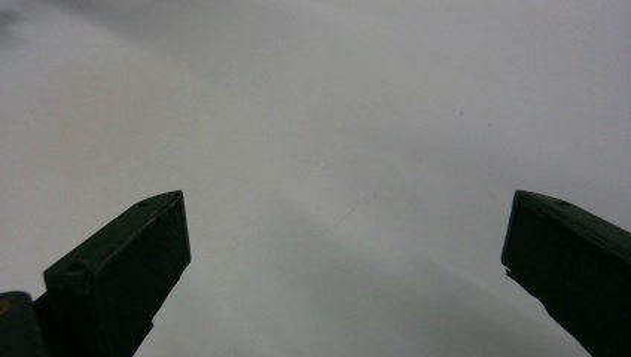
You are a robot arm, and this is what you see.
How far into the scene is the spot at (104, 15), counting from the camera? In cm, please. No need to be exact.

31 centimetres

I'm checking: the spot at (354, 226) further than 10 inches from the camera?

no

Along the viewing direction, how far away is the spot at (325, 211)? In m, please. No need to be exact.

0.15 metres

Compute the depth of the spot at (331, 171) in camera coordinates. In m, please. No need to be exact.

0.16 metres

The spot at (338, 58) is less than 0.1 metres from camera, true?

no

